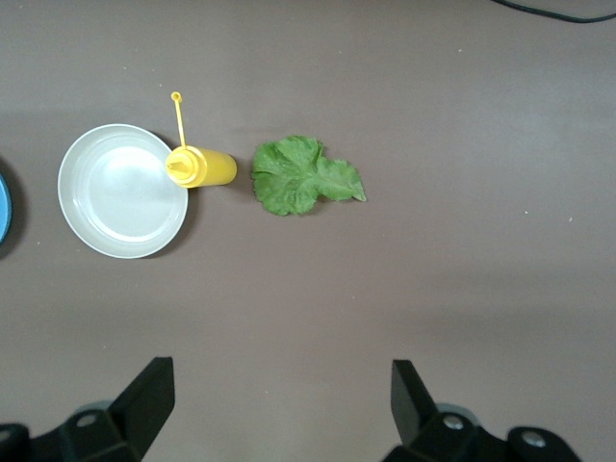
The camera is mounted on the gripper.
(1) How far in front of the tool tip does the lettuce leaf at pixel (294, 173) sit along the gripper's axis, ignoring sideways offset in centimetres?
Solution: 39.4 cm.
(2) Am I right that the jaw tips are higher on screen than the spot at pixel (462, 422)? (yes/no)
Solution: Yes.
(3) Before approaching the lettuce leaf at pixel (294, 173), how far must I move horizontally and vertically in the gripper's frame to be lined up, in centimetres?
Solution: Left by 0.9 cm, up by 10.1 cm.
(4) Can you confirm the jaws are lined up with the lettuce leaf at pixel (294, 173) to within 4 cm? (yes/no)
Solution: No.
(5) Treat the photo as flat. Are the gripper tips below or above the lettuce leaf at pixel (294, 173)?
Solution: Below.
